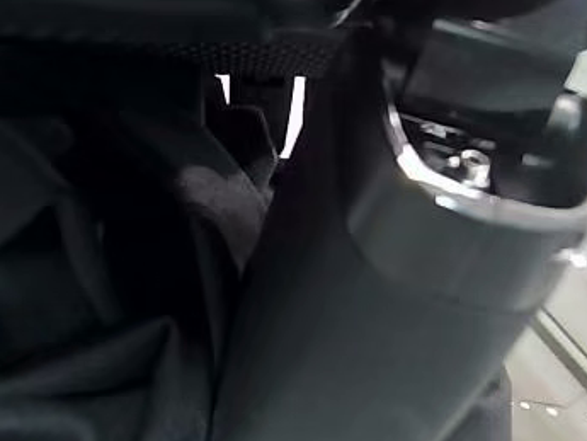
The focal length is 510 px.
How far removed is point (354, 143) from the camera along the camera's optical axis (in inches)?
2.43

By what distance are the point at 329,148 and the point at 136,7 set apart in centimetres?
2.9

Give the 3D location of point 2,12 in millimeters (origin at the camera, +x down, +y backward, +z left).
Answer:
(-25, -57, 35)

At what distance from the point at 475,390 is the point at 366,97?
0.136ft

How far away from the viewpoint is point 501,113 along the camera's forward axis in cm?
6.7

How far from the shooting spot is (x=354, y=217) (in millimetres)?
60

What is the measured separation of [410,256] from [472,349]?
16 mm

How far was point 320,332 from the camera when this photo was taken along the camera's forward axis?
0.069 metres

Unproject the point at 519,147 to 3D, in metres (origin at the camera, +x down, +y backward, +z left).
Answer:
(-0.009, -0.068, -0.028)

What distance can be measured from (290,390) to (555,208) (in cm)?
4.1

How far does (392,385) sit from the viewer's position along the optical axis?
0.071 meters

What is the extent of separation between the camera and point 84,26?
0.059 metres

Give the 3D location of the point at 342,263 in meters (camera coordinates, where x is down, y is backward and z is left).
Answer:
(0.005, -0.063, -0.006)

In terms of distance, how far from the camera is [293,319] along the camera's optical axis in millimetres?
70

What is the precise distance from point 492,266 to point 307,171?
0.024 meters

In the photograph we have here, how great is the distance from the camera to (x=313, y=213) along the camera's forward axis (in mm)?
65

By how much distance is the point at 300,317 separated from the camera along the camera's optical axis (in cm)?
6.9

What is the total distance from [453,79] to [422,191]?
0.056 feet
